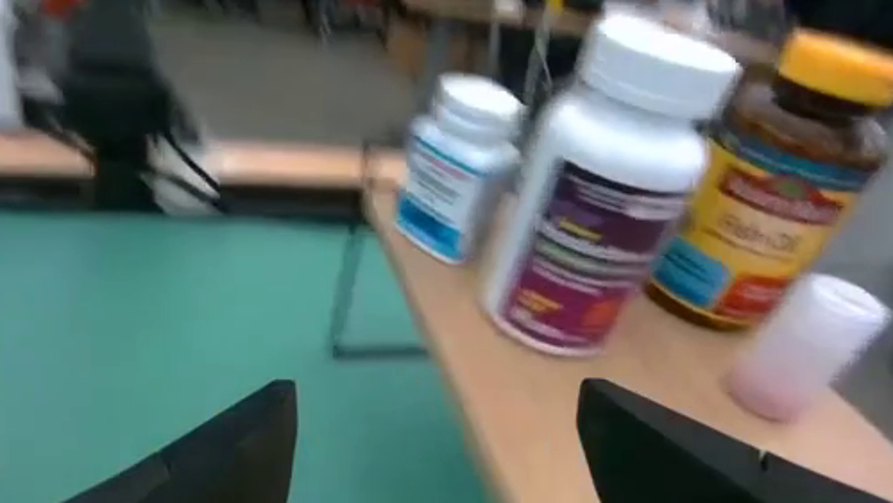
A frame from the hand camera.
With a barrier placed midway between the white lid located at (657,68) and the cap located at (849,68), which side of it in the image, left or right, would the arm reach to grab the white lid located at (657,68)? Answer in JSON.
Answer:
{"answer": "left"}
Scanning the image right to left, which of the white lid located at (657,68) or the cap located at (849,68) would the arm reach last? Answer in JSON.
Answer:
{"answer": "the white lid"}
